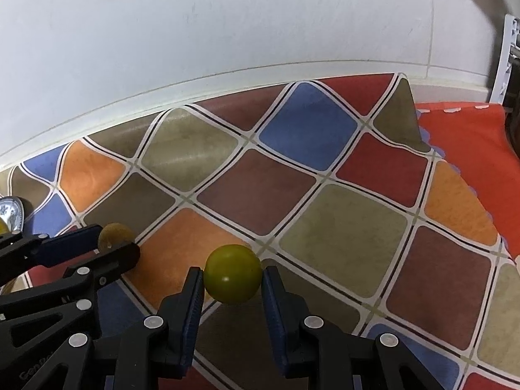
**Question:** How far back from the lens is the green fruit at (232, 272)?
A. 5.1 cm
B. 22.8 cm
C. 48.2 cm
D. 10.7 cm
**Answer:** D

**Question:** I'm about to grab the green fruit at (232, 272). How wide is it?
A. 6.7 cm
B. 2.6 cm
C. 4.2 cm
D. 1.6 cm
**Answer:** B

